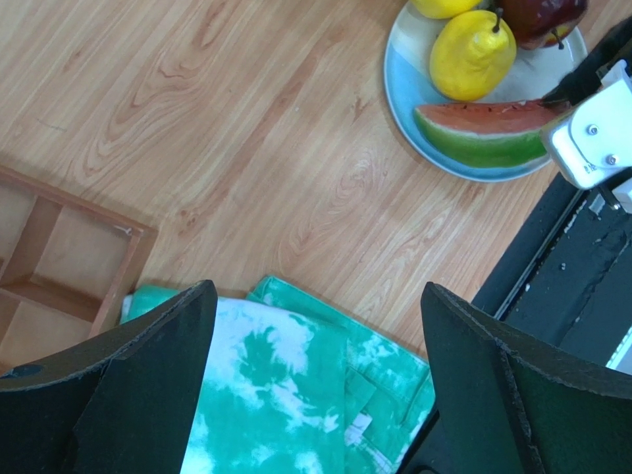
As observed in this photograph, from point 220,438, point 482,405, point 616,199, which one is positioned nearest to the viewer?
point 482,405

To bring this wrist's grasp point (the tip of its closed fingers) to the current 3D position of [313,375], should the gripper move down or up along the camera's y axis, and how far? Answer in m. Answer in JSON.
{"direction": "down", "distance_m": 0.102}

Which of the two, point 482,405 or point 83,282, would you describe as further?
point 83,282

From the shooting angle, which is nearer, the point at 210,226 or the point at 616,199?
the point at 616,199

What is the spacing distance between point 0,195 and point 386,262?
361mm

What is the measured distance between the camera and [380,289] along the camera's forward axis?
418mm

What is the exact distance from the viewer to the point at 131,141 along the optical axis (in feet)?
1.308

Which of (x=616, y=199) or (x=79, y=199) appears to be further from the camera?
(x=79, y=199)

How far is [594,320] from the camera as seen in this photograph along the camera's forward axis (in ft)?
1.413

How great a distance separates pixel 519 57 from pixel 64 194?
17.58 inches

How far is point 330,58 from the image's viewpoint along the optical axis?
1.359 feet

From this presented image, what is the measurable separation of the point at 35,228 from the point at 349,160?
11.19 inches

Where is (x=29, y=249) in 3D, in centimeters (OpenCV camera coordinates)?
(-24.7, 1.1, 36.8)

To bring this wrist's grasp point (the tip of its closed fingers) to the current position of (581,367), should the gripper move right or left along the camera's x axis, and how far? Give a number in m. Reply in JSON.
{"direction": "right", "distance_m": 0.052}

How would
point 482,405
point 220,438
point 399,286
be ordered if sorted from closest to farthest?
point 482,405 < point 220,438 < point 399,286

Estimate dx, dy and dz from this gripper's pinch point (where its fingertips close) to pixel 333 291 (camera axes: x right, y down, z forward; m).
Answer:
(0.016, 0.032, 0.265)

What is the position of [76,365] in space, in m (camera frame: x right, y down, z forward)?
(-0.043, 0.023, 0.077)

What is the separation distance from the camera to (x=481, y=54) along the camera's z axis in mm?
336

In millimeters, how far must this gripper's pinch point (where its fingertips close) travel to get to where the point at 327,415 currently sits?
265

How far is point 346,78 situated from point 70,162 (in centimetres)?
27.1

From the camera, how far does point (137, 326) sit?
0.103 metres

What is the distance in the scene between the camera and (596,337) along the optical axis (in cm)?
43.0

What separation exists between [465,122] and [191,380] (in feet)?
1.116

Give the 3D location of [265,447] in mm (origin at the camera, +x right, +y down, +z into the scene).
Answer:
(-45, 186, 375)

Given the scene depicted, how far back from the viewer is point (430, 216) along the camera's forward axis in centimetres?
42.2

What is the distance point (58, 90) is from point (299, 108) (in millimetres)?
223

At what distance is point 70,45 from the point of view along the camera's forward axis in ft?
1.293
